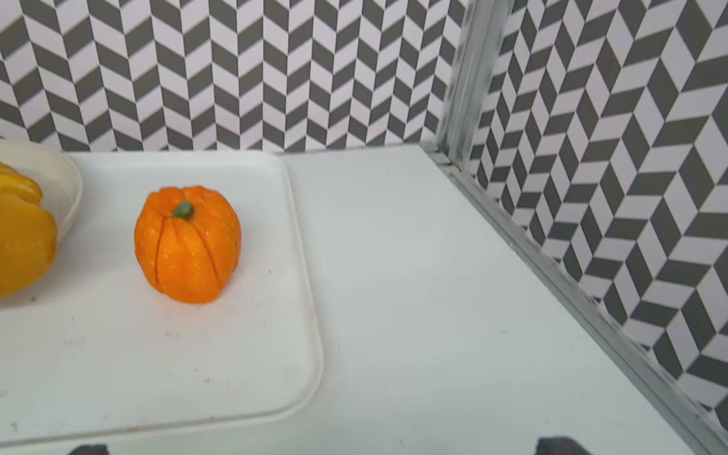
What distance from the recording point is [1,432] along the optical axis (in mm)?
196

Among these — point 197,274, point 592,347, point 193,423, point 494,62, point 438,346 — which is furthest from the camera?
point 494,62

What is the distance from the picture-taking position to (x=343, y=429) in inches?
9.53

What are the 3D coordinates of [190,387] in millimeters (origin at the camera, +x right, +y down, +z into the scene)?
(-98, 84, 238)

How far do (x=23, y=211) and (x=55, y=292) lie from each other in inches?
2.34

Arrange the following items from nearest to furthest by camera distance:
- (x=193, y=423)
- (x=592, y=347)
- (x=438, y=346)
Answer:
(x=193, y=423) < (x=438, y=346) < (x=592, y=347)

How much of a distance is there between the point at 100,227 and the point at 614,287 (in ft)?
1.385

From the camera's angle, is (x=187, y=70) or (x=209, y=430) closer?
(x=209, y=430)

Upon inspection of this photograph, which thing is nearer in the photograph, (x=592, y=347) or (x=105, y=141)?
(x=592, y=347)

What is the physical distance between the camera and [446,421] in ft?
0.855

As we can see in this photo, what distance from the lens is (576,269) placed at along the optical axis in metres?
0.432

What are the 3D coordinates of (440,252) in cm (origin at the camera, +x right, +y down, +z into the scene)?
(6.1, 1.9, 38.9)

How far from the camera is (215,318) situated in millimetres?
276

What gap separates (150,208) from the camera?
26.0 cm

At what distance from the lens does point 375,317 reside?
12.16 inches

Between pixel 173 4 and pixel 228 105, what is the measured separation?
0.104 meters

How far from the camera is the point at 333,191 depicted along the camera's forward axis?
42.6 cm

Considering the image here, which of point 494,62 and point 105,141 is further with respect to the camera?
point 494,62

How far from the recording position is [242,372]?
0.252 meters

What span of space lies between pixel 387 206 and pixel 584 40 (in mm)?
206

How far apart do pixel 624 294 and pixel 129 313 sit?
0.375 metres

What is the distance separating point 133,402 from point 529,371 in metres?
0.242

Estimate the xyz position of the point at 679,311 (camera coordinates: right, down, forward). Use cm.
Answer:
(21.8, 5.4, 35.6)
